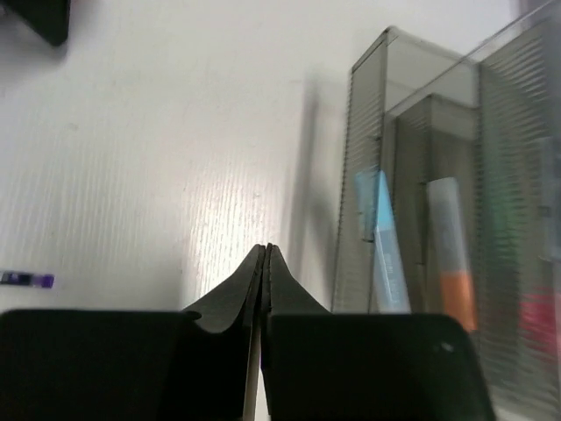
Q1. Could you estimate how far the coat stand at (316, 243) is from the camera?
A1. Not in frame.

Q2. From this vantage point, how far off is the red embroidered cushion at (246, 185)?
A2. Not in frame.

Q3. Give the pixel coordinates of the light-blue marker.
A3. (385, 250)

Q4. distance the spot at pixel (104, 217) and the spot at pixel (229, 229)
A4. 9.6 centimetres.

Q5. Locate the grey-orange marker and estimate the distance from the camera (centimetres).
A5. (451, 264), 26.2 centimetres

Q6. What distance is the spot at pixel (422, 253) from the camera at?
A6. 28.7 centimetres.

